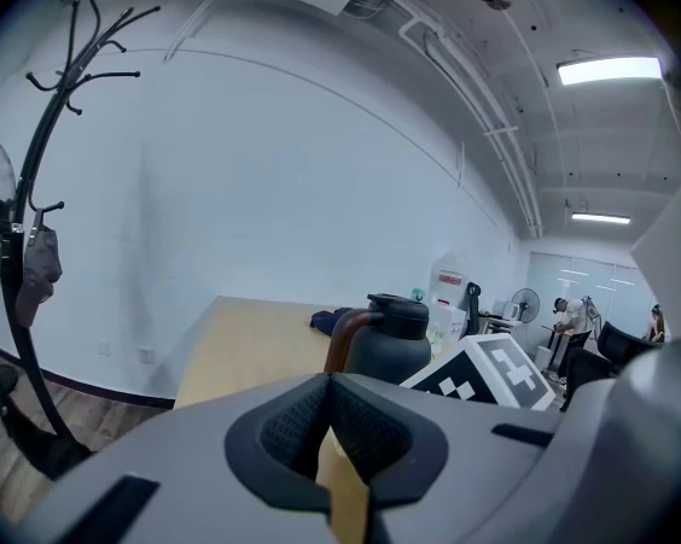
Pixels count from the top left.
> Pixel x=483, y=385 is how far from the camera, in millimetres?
76 millimetres
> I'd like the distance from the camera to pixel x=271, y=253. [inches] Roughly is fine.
37 inches
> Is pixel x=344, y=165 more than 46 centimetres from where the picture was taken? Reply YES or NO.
YES
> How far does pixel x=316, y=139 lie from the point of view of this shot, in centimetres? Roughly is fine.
100 centimetres
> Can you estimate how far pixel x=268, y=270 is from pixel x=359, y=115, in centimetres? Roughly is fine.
129 centimetres
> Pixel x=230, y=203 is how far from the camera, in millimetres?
812 millimetres
